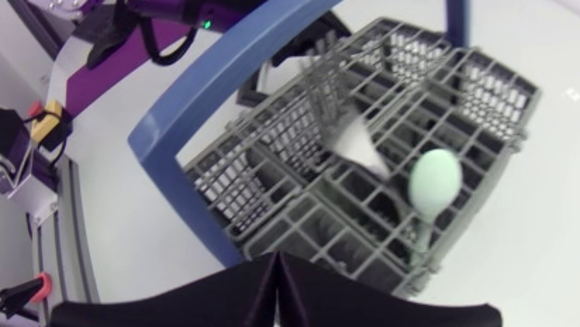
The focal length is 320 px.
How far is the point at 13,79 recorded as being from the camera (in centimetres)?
182.6

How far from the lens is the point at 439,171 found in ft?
0.421

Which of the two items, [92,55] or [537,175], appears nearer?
[537,175]

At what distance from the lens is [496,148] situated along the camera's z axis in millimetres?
154

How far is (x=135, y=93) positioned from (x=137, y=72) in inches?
2.99

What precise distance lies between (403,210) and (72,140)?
1.915 feet

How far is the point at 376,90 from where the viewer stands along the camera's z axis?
7.91 inches

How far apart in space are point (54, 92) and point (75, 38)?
38.1 centimetres

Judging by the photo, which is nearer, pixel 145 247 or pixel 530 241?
pixel 530 241

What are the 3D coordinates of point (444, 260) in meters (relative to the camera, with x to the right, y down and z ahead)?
(0.129, 0.079, 0.236)

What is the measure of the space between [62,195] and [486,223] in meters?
0.497

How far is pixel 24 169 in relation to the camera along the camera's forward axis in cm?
32.1

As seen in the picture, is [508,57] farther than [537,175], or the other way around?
[508,57]

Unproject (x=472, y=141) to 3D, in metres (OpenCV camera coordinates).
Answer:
(0.100, -0.013, 0.155)

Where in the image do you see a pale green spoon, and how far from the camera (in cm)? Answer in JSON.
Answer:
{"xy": [432, 183], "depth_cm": 12.9}

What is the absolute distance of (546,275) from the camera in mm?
197

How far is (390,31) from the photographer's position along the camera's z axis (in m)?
0.226

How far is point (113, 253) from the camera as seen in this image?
1.075 feet
